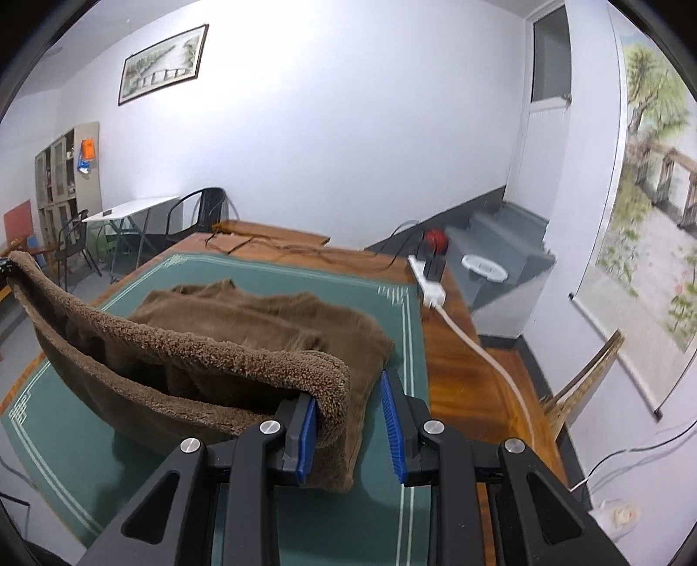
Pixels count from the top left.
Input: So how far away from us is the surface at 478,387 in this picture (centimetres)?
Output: Around 42.9 cm.
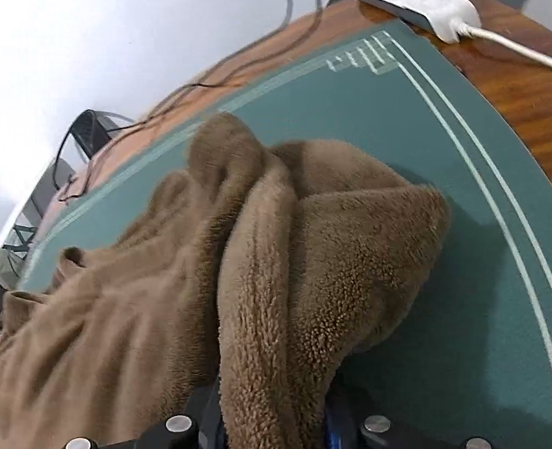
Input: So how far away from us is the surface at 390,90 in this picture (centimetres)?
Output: Around 25.3 cm.
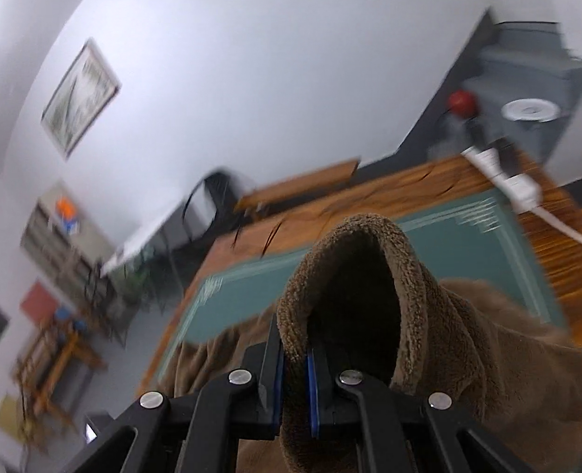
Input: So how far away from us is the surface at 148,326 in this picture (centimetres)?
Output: Around 243.2 cm.
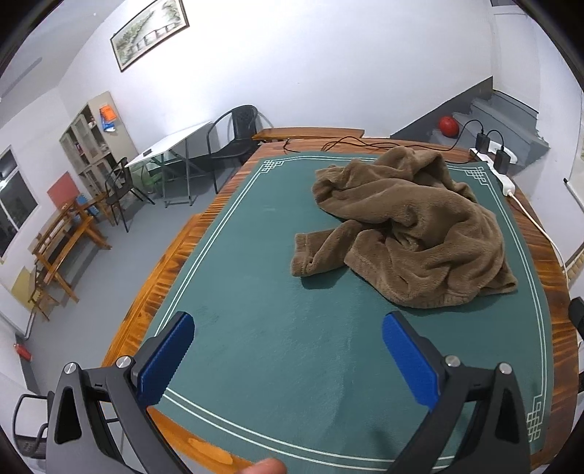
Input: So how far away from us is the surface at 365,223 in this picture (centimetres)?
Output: Around 37.8 cm.
